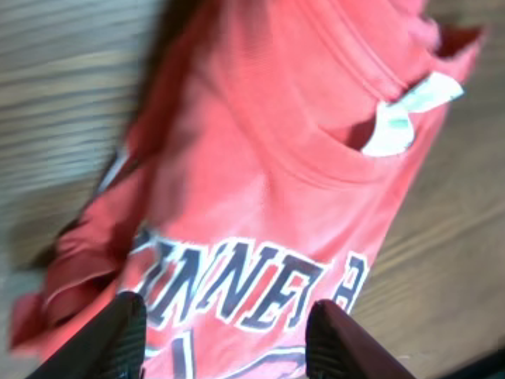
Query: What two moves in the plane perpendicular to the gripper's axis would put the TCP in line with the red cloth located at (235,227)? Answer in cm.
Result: Aligning the claw with the red cloth located at (235,227) in the gripper frame takes 0.3 cm right and 4.1 cm down.
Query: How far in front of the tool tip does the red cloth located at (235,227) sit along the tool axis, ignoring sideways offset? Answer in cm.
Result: To be level with the red cloth located at (235,227), the gripper must still advance 8.9 cm.
